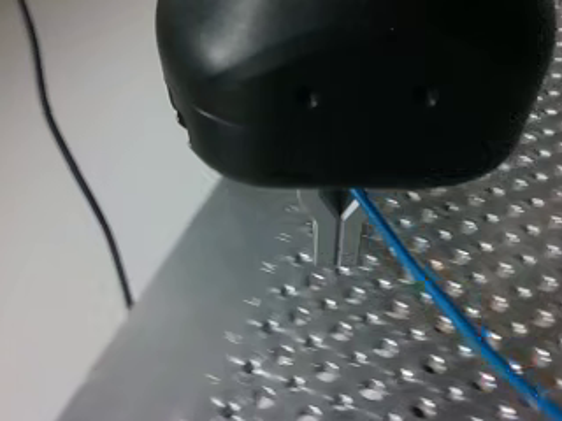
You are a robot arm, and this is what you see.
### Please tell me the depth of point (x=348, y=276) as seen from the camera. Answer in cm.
Around 25 cm.

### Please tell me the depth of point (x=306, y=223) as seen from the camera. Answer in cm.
Around 28 cm.

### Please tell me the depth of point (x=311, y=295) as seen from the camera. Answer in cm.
Around 25 cm.

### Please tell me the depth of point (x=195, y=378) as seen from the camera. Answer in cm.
Around 22 cm.

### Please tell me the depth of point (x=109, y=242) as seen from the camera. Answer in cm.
Around 30 cm.

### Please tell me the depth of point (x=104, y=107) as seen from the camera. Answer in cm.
Around 36 cm.

